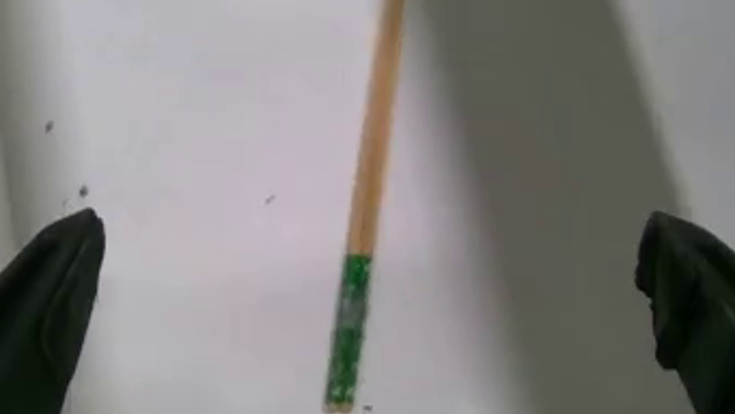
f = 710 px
At what distance from the camera does the spot at column 604, row 348 appear? Answer in centimetres. Write numbers in words.
Thirty-six centimetres
Depth of the spot at column 548, row 404 from the viewer? Answer in centimetres. Write numbers in words.
Thirty-four centimetres
the camera and the spot at column 578, row 192 less than 79 centimetres apart? Answer yes or no.
Yes
